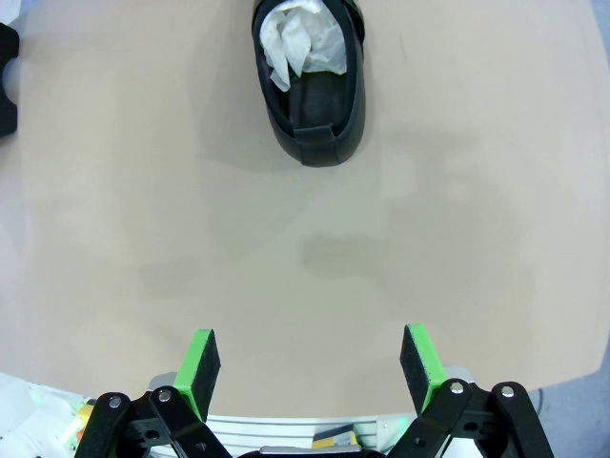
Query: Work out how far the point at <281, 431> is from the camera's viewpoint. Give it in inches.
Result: 20.6 in
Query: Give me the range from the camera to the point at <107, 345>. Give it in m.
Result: 0.380 m
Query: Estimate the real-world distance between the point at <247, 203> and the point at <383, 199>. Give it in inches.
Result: 5.0 in
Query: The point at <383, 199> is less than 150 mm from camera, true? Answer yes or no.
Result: no
